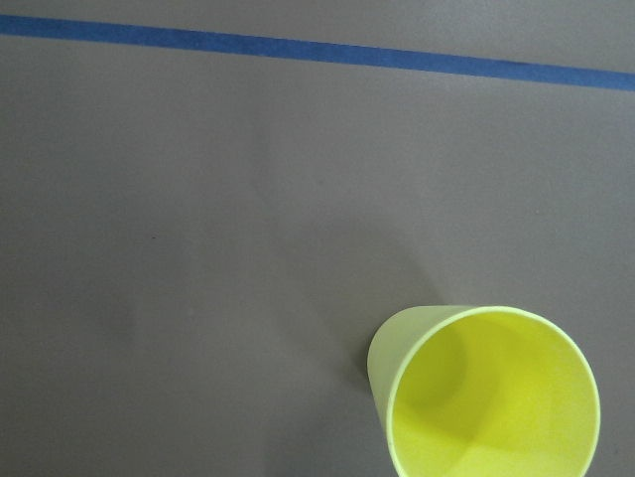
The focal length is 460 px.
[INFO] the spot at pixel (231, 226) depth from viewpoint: 0.230 m
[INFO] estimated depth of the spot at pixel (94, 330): 0.223 m
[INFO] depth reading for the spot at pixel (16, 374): 0.220 m
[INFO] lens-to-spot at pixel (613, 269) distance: 0.247 m
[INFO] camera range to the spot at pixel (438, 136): 0.240 m
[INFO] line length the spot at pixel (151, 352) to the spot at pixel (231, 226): 0.073 m
